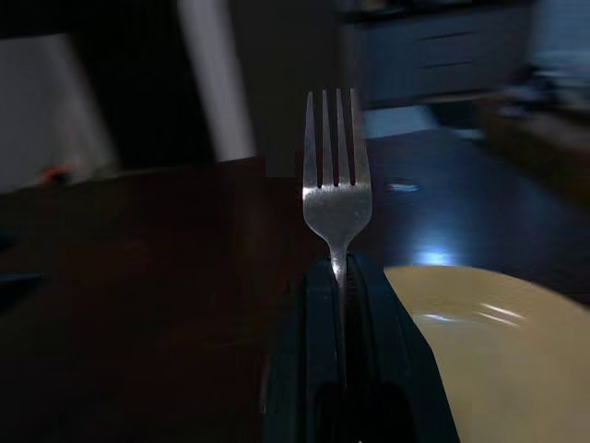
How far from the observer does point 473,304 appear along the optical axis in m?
0.244

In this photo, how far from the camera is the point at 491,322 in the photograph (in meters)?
0.235

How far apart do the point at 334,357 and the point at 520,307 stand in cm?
21.0

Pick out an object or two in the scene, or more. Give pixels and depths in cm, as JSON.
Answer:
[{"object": "silver fork", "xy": [336, 189], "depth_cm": 12.5}]

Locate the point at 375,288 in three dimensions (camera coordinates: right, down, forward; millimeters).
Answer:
(18, 17, 85)

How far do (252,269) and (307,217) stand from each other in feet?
0.758

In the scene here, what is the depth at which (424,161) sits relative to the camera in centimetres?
50.1

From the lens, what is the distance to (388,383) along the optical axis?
0.066m

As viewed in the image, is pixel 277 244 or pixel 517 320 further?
pixel 277 244

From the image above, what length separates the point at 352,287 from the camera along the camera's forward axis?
8.8 cm

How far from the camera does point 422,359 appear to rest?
0.070m

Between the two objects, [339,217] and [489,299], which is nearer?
[339,217]

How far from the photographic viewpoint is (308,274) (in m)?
0.088

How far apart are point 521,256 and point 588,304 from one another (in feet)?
0.189

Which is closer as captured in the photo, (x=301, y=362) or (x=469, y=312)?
(x=301, y=362)

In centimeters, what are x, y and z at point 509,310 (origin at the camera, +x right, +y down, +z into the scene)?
(13.4, 5.9, 23.2)

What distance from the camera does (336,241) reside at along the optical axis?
116 millimetres

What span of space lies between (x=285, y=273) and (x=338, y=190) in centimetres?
21.5
